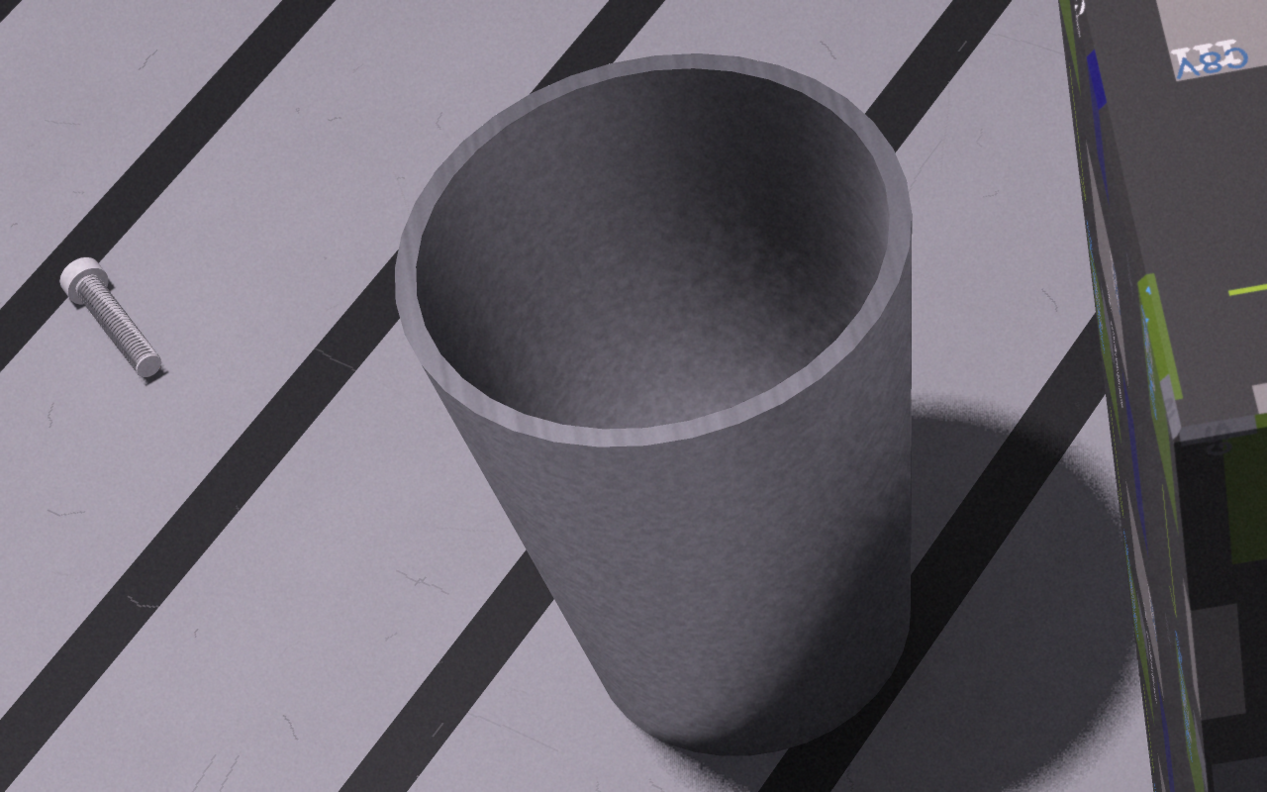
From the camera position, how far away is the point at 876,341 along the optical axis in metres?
0.463

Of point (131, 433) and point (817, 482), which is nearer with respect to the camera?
point (817, 482)

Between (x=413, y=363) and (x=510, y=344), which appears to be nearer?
(x=510, y=344)

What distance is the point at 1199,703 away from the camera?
31.0cm

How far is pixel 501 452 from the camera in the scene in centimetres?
46.9

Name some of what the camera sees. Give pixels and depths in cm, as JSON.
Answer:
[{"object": "bolt", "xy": [109, 314], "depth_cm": 60.2}]

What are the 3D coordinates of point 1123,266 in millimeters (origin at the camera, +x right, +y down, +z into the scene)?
(44, -11, 309)

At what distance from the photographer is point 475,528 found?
0.565 metres

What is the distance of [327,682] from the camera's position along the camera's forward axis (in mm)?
551

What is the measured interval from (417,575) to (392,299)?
6.1 centimetres

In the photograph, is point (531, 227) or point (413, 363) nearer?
point (531, 227)

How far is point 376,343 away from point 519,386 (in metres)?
0.085

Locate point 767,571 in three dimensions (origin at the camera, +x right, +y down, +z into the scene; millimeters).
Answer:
(19, 24, 484)

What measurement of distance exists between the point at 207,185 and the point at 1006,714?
0.189 m

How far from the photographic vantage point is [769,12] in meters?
0.629

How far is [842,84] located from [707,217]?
4.19 inches

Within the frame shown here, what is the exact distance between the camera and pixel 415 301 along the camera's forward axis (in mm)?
477

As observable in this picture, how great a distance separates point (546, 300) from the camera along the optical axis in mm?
515
